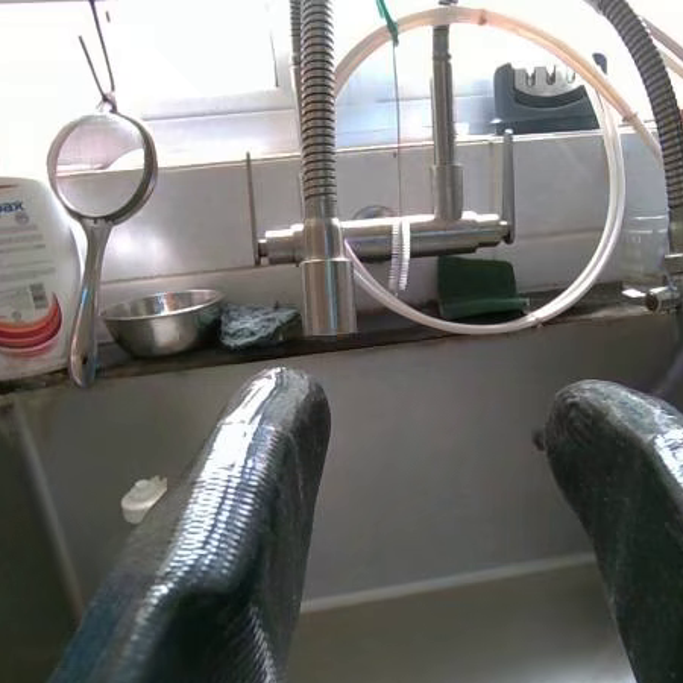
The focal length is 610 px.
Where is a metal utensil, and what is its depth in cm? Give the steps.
Pixel: (160, 325)
Endpoints: (111, 333), (220, 314)
Span in the image = sqrt((220 - 111)^2 + (333 - 314)^2) = 111 px
Real span ≈ 7.5 cm
Distance = focal length * real span / span in the image = 610 * 7.5 / 111 = 41.2 cm
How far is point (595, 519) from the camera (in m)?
0.091
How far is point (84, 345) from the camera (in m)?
0.419
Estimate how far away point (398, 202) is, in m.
0.468
